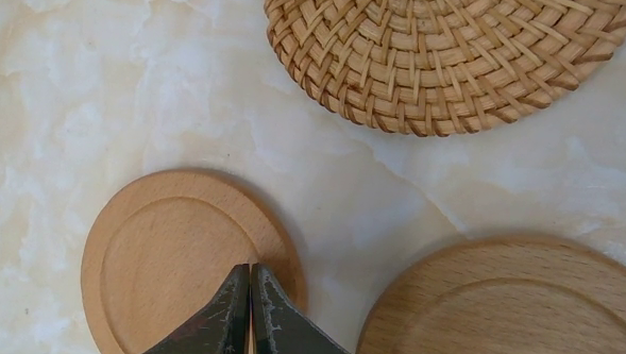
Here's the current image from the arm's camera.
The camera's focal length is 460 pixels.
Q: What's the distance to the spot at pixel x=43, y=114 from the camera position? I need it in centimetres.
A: 18.2cm from the camera.
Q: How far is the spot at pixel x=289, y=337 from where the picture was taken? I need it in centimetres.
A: Close to 8.4cm.
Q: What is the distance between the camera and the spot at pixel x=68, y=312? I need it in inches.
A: It's roughly 7.0in from the lens.
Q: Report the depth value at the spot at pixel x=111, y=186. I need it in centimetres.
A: It's 17.3cm away.
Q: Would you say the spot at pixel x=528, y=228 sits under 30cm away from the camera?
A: yes
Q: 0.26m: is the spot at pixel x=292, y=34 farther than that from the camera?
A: no
